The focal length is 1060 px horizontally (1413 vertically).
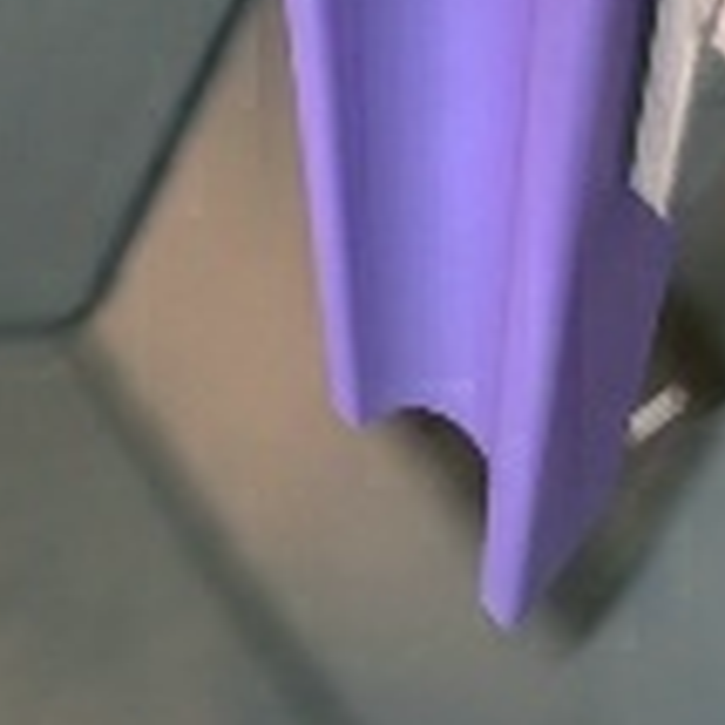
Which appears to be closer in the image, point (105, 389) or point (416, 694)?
point (416, 694)

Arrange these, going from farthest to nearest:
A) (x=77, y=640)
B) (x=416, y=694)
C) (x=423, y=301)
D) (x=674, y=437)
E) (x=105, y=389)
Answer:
(x=105, y=389) → (x=77, y=640) → (x=416, y=694) → (x=674, y=437) → (x=423, y=301)

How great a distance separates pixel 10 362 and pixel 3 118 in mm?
105

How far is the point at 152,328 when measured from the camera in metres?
0.583

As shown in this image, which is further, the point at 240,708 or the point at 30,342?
the point at 30,342

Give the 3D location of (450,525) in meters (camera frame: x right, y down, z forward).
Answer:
(0.041, 0.055, 0.496)

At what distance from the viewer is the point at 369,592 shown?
0.519 m

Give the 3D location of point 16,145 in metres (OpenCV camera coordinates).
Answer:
(-0.180, -0.086, 0.564)

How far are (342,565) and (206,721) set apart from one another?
8.2cm

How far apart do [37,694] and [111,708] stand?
35mm

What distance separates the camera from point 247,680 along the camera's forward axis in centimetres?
53.4

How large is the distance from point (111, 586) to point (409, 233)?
1.301ft

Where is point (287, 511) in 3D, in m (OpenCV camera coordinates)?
(-0.036, 0.054, 0.542)

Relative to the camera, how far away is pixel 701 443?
0.431 meters

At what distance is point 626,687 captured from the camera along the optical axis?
455 mm

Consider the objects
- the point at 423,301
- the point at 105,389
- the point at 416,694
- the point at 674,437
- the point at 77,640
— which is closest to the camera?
the point at 423,301

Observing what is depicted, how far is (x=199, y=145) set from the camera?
1.845ft

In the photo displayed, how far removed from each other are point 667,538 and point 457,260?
0.926 ft

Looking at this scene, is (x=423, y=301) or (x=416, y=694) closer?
(x=423, y=301)

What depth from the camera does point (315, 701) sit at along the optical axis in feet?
1.753

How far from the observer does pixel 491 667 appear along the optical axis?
0.488m

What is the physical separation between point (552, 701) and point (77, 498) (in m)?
0.255

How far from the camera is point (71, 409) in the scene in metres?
0.592
